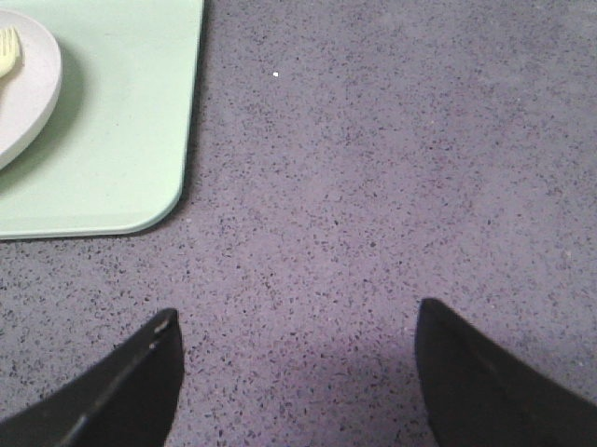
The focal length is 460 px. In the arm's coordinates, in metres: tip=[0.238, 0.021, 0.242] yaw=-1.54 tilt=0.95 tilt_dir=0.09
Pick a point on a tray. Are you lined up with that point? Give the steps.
Tray: pixel (103, 171)
Where the gripper would land if lowered vertically: (332, 427)
Gap right in the image ~ -0.147 m
Gap up in the image ~ 0.163 m
Image right, in the arm's axes = (cos(yaw), sin(yaw)) = (cos(-1.54), sin(-1.54)) = (0.031, -1.000)
Image up, in the arm's axes = (-sin(yaw), cos(yaw)) = (1.000, 0.031)
Move = gap right * image right + gap up * image up = -0.147 * (0.031, -1.000) + 0.163 * (1.000, 0.031) = (0.158, 0.152) m
New position = tip + move = (0.238, 0.021) + (0.158, 0.152) = (0.396, 0.173) m
Distance to move = sqrt(0.158**2 + 0.152**2) = 0.219 m
Lined up (within 0.02 m)? 0.219 >= 0.02, so no
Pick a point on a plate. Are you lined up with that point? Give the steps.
Plate: pixel (30, 88)
Where the gripper would land if lowered vertically: (332, 427)
Gap right in the image ~ -0.222 m
Gap up in the image ~ 0.247 m
Image right, in the arm's axes = (cos(yaw), sin(yaw)) = (cos(-1.54), sin(-1.54)) = (0.031, -1.000)
Image up, in the arm's axes = (-sin(yaw), cos(yaw)) = (1.000, 0.031)
Move = gap right * image right + gap up * image up = -0.222 * (0.031, -1.000) + 0.247 * (1.000, 0.031) = (0.240, 0.230) m
New position = tip + move = (0.238, 0.021) + (0.240, 0.230) = (0.478, 0.251) m
Distance to move = sqrt(0.240**2 + 0.230**2) = 0.332 m
Lined up (within 0.02 m)? 0.332 >= 0.02, so no
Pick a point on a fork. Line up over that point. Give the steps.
Fork: pixel (13, 50)
Where the gripper would land if lowered vertically: (332, 427)
Gap right in the image ~ -0.240 m
Gap up in the image ~ 0.282 m
Image right, in the arm's axes = (cos(yaw), sin(yaw)) = (cos(-1.54), sin(-1.54)) = (0.031, -1.000)
Image up, in the arm's axes = (-sin(yaw), cos(yaw)) = (1.000, 0.031)
Move = gap right * image right + gap up * image up = -0.240 * (0.031, -1.000) + 0.282 * (1.000, 0.031) = (0.275, 0.249) m
New position = tip + move = (0.238, 0.021) + (0.275, 0.249) = (0.513, 0.270) m
Distance to move = sqrt(0.275**2 + 0.249**2) = 0.371 m
Lined up already (within 0.02 m)? 0.371 >= 0.02, so no
